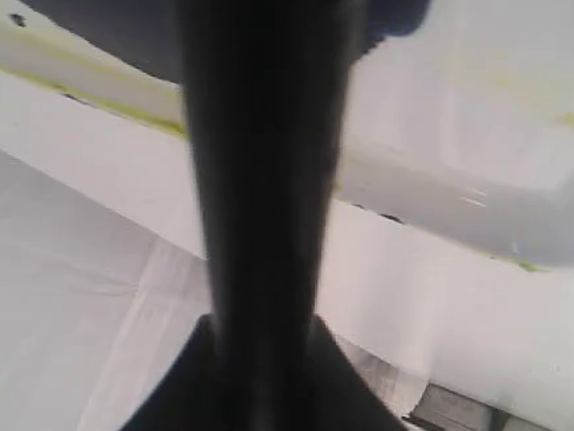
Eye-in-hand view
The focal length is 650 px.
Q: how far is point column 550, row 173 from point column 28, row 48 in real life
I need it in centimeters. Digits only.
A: 15.9
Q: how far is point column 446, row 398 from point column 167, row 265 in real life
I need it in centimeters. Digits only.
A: 44.5
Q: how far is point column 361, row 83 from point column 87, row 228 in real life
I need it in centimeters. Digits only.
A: 54.7
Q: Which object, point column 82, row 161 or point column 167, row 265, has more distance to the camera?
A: point column 167, row 265
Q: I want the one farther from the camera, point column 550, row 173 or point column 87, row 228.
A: point column 87, row 228
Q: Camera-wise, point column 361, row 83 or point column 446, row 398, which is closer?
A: point column 361, row 83
